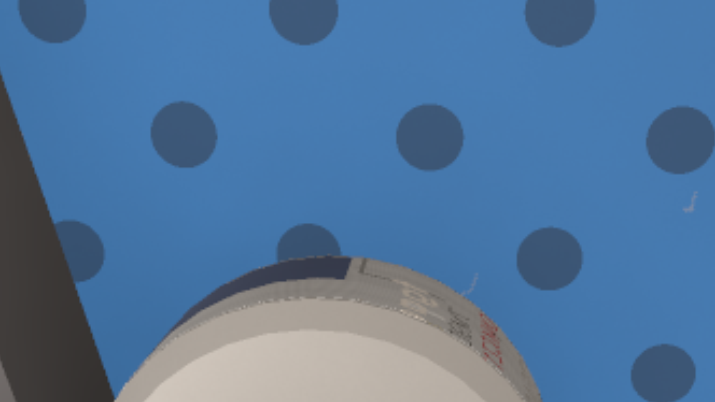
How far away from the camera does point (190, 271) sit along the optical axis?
19.5 centimetres

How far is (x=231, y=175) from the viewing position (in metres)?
0.19

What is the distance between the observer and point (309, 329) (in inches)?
6.20

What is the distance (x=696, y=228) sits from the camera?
0.602 ft

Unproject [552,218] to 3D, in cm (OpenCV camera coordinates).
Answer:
(3.7, 0.3, 18.6)

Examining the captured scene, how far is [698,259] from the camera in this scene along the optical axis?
0.606 ft

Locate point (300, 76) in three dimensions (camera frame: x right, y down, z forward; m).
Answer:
(-0.011, -0.023, 0.184)

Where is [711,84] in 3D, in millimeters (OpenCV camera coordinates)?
(65, -21, 178)

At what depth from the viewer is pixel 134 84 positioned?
18.8 cm

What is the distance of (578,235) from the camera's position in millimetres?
186

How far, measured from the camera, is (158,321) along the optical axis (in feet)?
0.65

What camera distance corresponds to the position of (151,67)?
187 millimetres
